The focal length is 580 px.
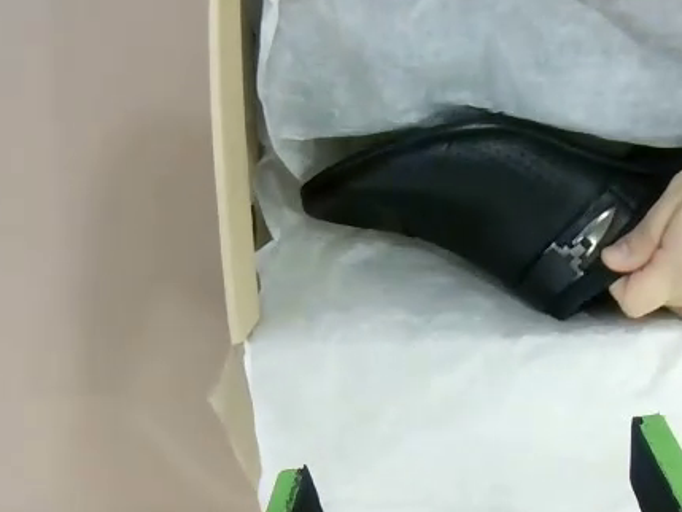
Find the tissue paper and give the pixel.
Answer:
[507,414]

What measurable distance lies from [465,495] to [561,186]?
0.176 meters

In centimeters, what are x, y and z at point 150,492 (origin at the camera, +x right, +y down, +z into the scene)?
(-17.6, 20.8, 47.3)

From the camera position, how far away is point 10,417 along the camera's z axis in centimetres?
44.9

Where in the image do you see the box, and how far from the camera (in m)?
(234, 158), 0.276 m

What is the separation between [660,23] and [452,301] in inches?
8.14

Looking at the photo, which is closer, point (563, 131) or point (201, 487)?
point (563, 131)

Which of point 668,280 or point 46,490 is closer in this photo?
point 668,280

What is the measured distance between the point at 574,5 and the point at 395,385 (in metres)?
0.225

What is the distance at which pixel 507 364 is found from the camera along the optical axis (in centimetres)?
29.3

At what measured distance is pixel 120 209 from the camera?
0.394m

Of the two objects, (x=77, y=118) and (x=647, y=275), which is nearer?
(x=647, y=275)

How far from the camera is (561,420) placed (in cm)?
29.0

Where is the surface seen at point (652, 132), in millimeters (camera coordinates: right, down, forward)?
(173, -73, 289)

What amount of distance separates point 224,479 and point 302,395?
0.732 ft

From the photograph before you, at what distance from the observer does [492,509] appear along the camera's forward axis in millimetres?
288

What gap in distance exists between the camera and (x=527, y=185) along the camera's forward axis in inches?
11.78

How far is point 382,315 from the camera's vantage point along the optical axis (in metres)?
0.306

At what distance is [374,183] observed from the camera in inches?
12.42
